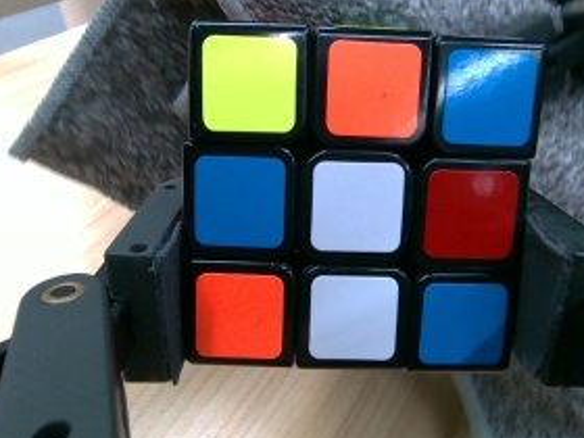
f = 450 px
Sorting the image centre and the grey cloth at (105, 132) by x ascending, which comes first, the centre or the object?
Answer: the object
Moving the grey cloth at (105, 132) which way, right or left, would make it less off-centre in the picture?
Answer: right
